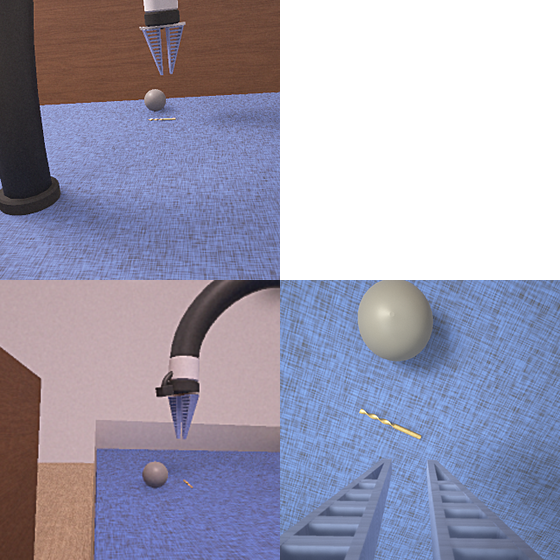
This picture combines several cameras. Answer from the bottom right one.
The depth of the ball at (395, 320) is 0.134 meters.
From where the picture was taken, the spot at pixel (412, 453) is about 0.218 meters away.
The z-distance from the camera to the spot at pixel (344, 341) is 0.189 meters.
Looking at the spot at pixel (528, 515) and the spot at pixel (453, 318), what sits nearer the lens is the spot at pixel (453, 318).
